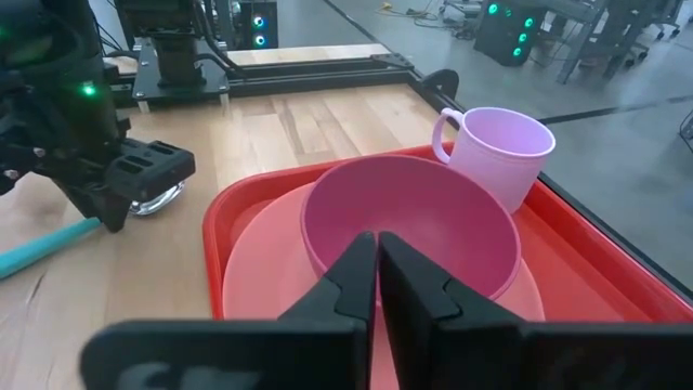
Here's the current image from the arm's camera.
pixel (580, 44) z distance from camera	286 cm
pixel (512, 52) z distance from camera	317 cm
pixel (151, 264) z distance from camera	30 cm
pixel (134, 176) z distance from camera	26 cm
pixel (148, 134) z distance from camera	44 cm
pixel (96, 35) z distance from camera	23 cm
